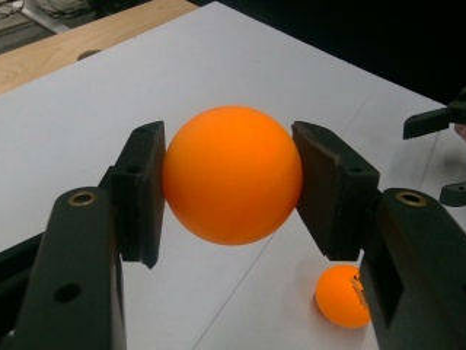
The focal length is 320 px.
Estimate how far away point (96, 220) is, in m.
0.07
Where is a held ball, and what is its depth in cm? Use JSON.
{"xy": [232, 175], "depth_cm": 9.3}
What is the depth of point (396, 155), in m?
0.35
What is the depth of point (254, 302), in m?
0.22
